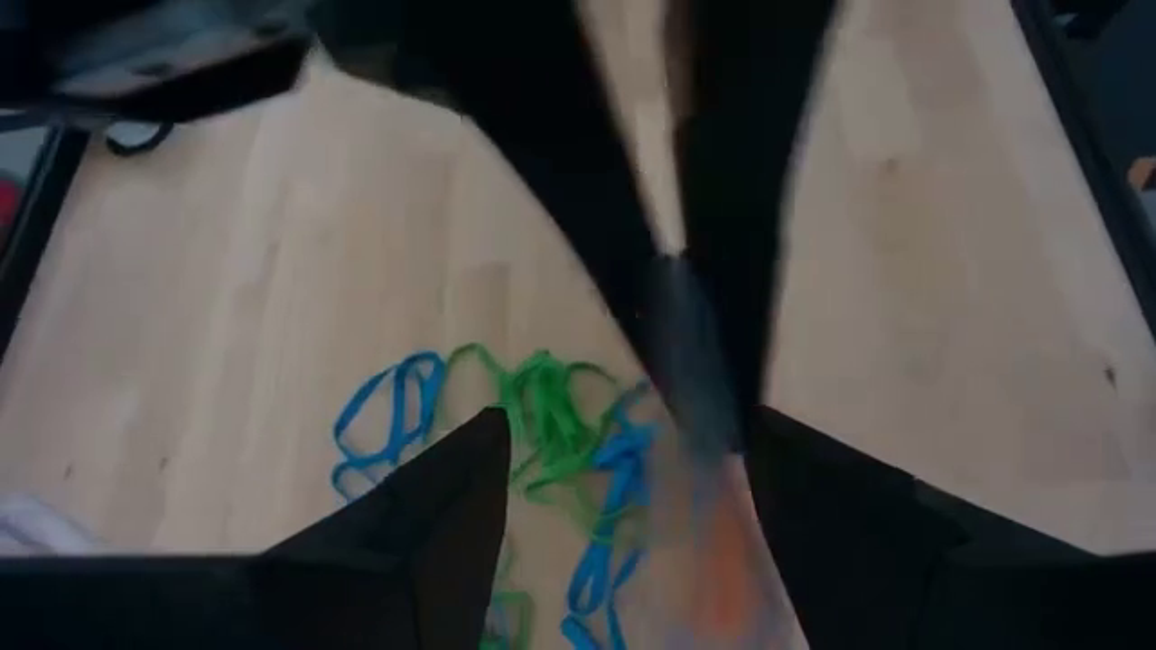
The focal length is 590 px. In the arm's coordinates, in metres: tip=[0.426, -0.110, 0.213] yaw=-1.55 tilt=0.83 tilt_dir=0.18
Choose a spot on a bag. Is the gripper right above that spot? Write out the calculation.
Bag: pixel (712, 524)
Where the gripper would land: (673, 550)
Offset right in the image ≈ 0.020 m
Offset up in the image ≈ 0.012 m
Image right, in the arm's axes = (cos(yaw), sin(yaw)) = (cos(-1.55), sin(-1.55)) = (0.021, -1.000)
Image up, in the arm's axes = (-sin(yaw), cos(yaw)) = (1.000, 0.021)
Move = offset right × image right + offset up × image up = 0.020 × (0.021, -1.000) + 0.012 × (1.000, 0.021) = (0.012, -0.020) m
New position = tip + move = (0.426, -0.110) + (0.012, -0.020) = (0.438, -0.130) m
Distance to move = √(0.012² + (-0.020)²) = 0.023 m
Lined up (within 0.02 m)? 0.023 ≥ 0.02, so no
